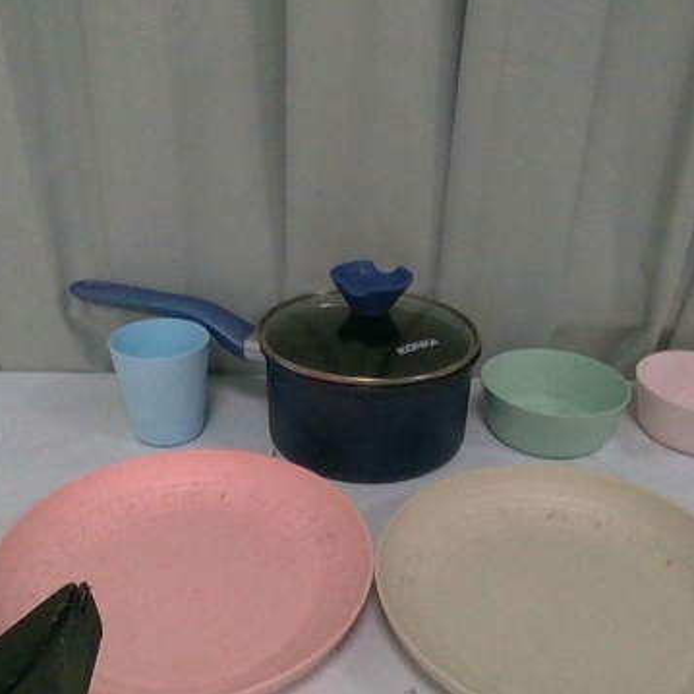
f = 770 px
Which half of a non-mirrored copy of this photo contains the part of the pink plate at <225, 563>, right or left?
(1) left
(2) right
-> 1
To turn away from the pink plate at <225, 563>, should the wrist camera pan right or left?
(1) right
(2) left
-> 1
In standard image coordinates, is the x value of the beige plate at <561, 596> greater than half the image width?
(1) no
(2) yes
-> 2
